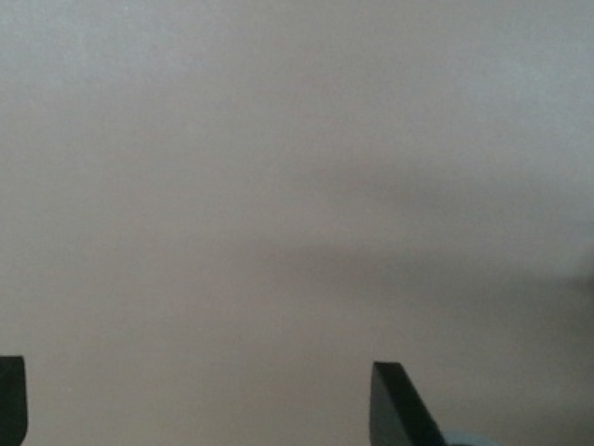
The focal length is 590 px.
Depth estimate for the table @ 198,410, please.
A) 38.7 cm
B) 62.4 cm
B
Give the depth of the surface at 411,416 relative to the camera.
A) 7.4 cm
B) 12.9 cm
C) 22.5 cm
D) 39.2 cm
B
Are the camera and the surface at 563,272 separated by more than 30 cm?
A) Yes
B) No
A
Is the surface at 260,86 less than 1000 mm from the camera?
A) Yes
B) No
A
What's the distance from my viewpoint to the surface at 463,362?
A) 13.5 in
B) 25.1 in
B
